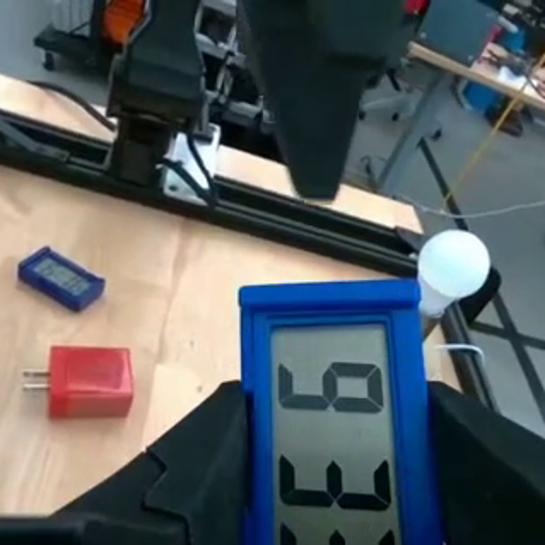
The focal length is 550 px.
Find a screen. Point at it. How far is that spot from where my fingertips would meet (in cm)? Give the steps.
Where the fingertips would meet: pixel (332, 403), depth ≈ 10.9 cm
Screen: pixel (332, 448), depth ≈ 9.9 cm
Ahead = object depth − fingertip depth = 9.9 − 10.9 = -1.0 cm
Right of the fingertips ≈ -0.1 cm
Down from the fingertips ≈ 0.6 cm
Total distance = √(ahead² + right² + down²) = √((-1.0)² + (-0.1)² + 0.6²) = 1.2 cm
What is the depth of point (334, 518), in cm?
9.4
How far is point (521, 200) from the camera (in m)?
3.41
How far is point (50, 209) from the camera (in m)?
0.54
